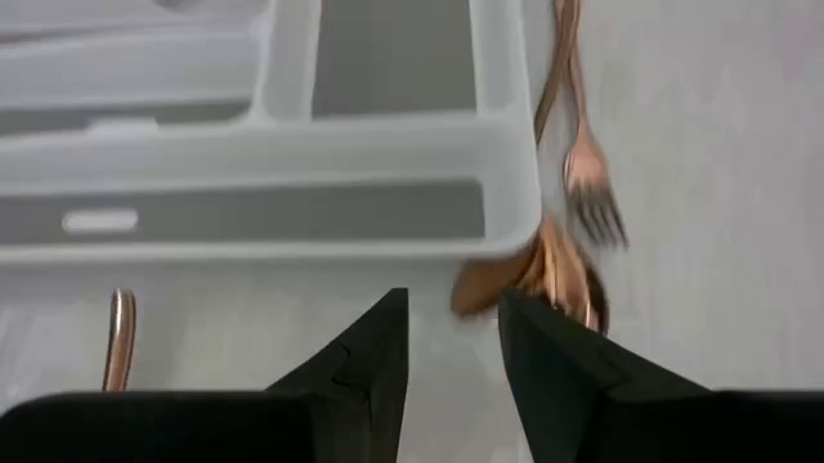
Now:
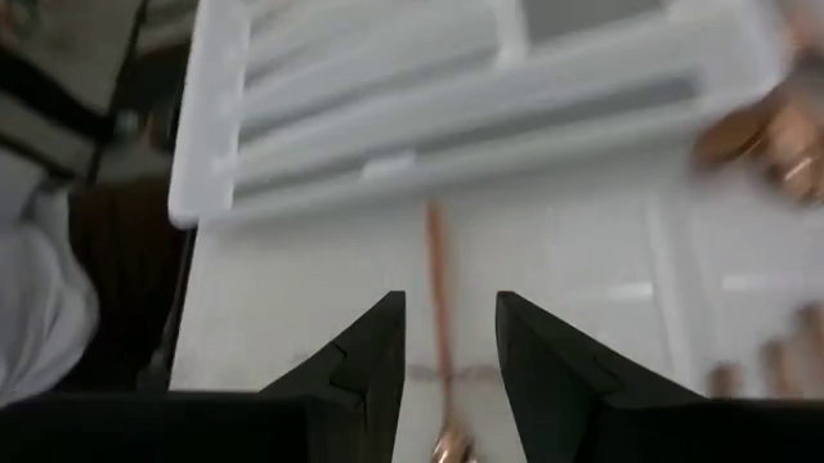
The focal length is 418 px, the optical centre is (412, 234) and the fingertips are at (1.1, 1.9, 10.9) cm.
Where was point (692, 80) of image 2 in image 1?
[477, 189]
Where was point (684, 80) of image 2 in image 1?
[471, 187]
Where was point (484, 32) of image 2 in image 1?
[242, 81]
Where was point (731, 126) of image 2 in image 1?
[485, 274]
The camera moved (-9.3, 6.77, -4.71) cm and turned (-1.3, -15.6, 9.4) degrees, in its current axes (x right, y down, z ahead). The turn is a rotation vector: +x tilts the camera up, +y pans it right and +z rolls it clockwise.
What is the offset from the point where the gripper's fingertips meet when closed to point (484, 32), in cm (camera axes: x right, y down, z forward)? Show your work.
Same point in image 1: (242, 81)
Lens distortion: small
With the camera's turn undone = (242, 81) rotated by (1.3, 15.6, -9.4) degrees = (342, 101)
Parallax in x = 342 - 484 = -142 px
Pixels from centre = 342 - 412 = -70 px
Depth = (focal length * move right - pixels from centre * move ahead) / parallax = (418 * (-9.3) - (-70) * (-4.71)) / (-142) = (-3887.4 - 329.7) / (-142) = -4217.1 / (-142) = 29.7 cm
Right of the camera = (x - centre x) * depth / focal length = (484 - 412) * 29.7 / 418 = 5.1 cm
Down from the camera = (y - centre y) * depth / focal length = (32 - 234) * 29.7 / 418 = -14.4 cm
Offset = (right, down, depth) - fingertips = (5.1, -14.4, 29.7) - (1.1, 1.9, 10.9) = (4.0, -16.3, 18.8) cm
Would the fingertips close on that exact spot? no
